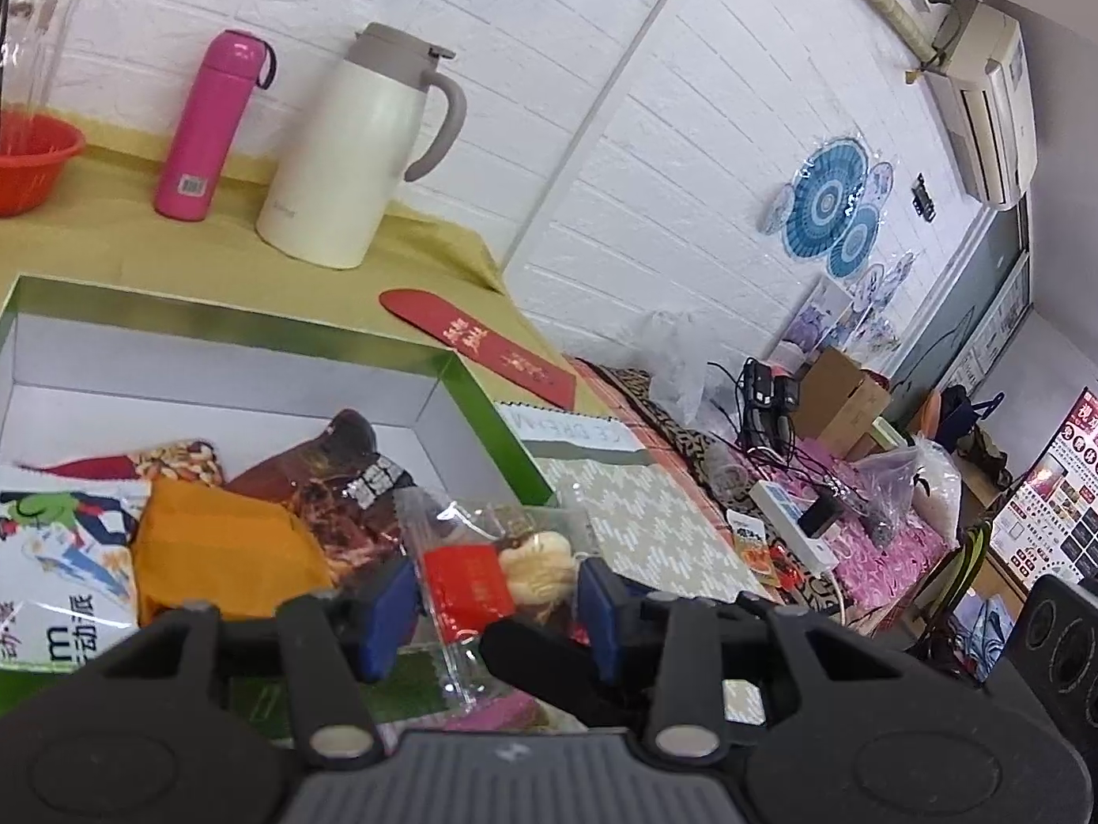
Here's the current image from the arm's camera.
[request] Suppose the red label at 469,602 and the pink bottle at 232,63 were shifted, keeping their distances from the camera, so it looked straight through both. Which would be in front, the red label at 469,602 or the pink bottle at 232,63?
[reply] the red label
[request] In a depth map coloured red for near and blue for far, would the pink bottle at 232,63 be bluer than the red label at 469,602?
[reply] yes
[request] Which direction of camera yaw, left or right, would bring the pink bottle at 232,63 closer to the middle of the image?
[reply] left
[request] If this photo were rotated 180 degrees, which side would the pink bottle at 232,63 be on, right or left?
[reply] right
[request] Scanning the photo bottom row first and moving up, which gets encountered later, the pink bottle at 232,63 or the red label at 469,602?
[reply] the pink bottle
